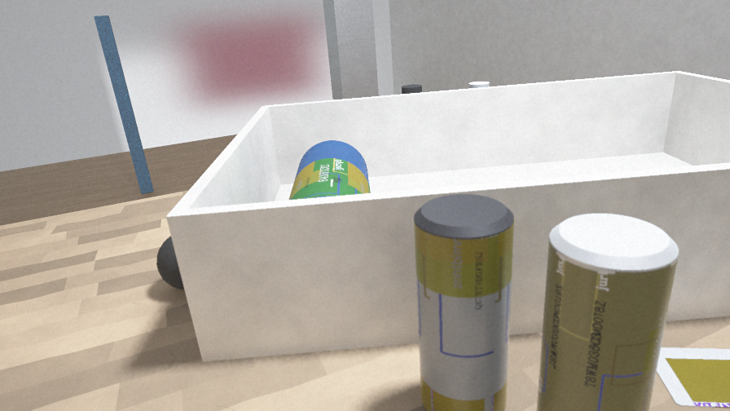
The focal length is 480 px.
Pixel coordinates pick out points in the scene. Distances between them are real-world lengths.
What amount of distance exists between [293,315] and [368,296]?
5.7 centimetres

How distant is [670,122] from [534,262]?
513 millimetres

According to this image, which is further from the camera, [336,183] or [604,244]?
[336,183]

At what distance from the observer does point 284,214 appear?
0.324 meters

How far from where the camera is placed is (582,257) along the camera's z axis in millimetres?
208

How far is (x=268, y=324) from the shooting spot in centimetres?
35.6

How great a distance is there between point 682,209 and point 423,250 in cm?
20.5

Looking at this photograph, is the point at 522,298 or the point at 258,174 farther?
the point at 258,174

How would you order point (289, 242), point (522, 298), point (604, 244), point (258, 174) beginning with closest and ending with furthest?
point (604, 244) → point (289, 242) → point (522, 298) → point (258, 174)

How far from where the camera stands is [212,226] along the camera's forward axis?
1.067 feet

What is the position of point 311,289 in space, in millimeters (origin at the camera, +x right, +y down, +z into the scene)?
(-38, 60, 347)

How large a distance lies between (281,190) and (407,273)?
39.5 cm

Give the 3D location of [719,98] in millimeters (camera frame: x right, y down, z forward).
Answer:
(445, -134, 607)

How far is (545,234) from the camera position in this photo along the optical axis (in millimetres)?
337

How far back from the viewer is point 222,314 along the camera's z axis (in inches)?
13.84

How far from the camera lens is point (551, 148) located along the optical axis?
2.362ft

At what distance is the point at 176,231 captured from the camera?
32.6cm

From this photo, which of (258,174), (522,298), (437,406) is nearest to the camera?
(437,406)

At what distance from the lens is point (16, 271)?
1.748ft

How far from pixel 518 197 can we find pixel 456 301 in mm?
107

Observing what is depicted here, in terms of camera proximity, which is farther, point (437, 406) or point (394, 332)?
point (394, 332)

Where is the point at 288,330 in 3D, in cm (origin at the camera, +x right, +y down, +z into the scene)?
(-5.6, 9.3, 35.9)

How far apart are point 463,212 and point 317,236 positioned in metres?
0.115
